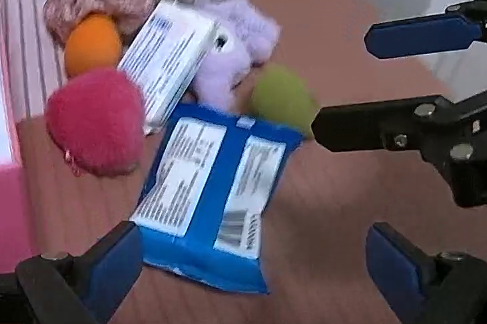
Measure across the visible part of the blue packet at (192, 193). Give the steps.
True size ≈ 6.3 cm
Edges: (146, 182), (265, 211)
Apparent size = √((265 - 146)² + (211 - 182)²) = 122 px
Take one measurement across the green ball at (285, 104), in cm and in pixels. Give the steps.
True size ≈ 3.4 cm
Edges: (277, 123), (298, 76)
Apparent size = √((298 - 277)² + (123 - 76)²) = 51 px
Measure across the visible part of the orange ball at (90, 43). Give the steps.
True size ≈ 3.9 cm
Edges: (63, 50), (121, 36)
Apparent size = √((121 - 63)² + (50 - 36)²) = 60 px
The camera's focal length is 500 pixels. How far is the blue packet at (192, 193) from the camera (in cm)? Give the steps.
Depth = focal length × true size / apparent size = 500 × 6.3 / 122 = 25.8 cm
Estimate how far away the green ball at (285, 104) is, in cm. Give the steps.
Depth = focal length × true size / apparent size = 500 × 3.4 / 51 = 33.3 cm
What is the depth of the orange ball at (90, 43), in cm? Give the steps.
Depth = focal length × true size / apparent size = 500 × 3.9 / 60 = 32.5 cm
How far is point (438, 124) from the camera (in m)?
0.146
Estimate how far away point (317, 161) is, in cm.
31.8
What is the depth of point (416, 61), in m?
0.452
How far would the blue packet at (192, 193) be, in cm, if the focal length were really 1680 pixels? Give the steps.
Depth = focal length × true size / apparent size = 1680 × 6.3 / 122 = 86.8 cm
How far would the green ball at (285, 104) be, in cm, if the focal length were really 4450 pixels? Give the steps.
Depth = focal length × true size / apparent size = 4450 × 3.4 / 51 = 296.7 cm
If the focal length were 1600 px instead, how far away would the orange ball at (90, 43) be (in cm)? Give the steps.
Depth = focal length × true size / apparent size = 1600 × 3.9 / 60 = 104.0 cm
